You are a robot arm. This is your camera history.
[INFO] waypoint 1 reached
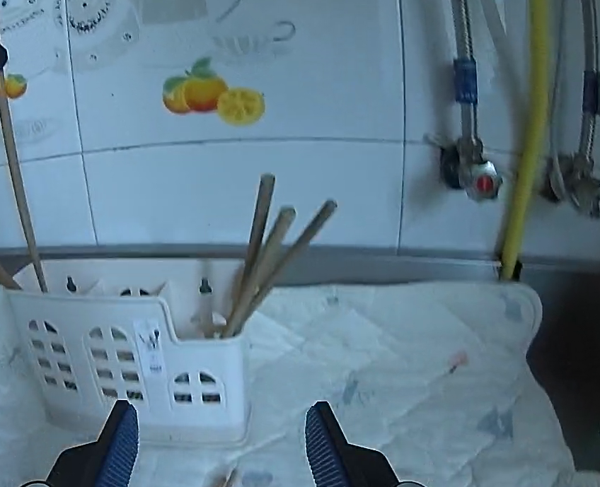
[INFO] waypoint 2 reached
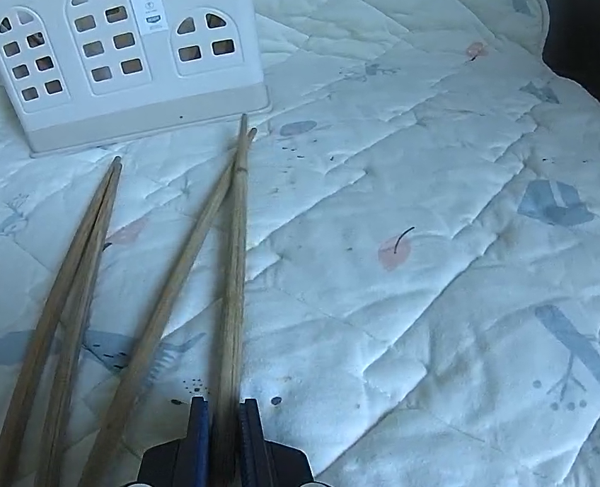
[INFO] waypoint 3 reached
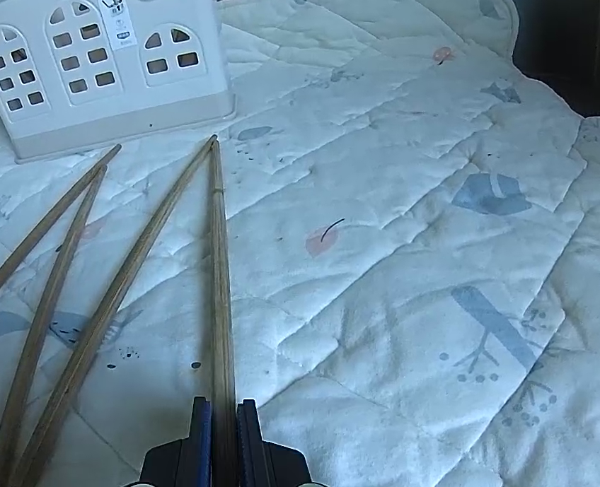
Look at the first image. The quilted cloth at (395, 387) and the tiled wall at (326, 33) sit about 13.5 inches from each other.
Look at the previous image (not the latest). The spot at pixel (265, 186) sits 8.6 inches from the camera.
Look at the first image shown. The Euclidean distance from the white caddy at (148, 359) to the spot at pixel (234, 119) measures 9.5 inches.
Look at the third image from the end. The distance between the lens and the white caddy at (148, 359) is 11.6 inches.
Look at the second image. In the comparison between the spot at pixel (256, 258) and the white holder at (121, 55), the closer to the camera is the spot at pixel (256, 258).
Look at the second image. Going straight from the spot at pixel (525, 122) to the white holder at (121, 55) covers 10.9 inches.
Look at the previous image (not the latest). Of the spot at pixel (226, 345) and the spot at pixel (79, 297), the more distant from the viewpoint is the spot at pixel (79, 297).
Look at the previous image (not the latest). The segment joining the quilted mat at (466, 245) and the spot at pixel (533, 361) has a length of 2.4 inches.
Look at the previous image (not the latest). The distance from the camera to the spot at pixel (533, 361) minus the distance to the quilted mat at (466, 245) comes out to -1.8 inches.
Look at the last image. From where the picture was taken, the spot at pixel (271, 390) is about 5.3 inches away.
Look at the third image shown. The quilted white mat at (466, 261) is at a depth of 7.0 inches.
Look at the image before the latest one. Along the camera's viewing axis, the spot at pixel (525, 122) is 10.7 inches out.
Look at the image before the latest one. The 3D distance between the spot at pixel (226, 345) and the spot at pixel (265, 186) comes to 4.0 inches.
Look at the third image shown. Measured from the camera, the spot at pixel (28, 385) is 5.4 inches away.
